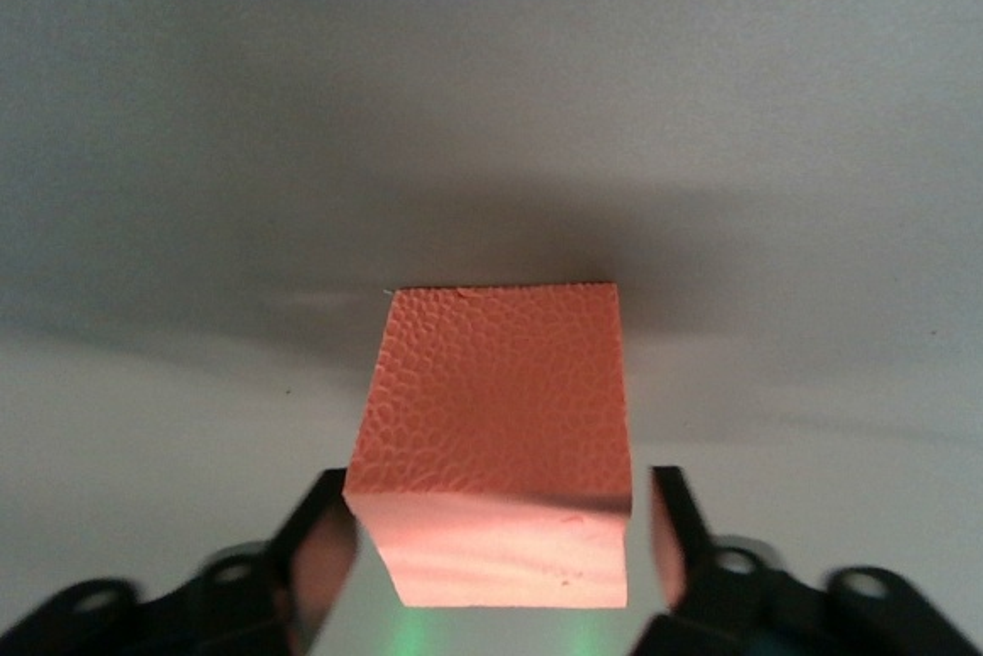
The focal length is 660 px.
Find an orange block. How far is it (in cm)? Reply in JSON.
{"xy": [487, 490], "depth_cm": 14.0}
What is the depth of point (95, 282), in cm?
19.3
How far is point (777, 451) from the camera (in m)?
0.235
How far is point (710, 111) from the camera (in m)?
0.147
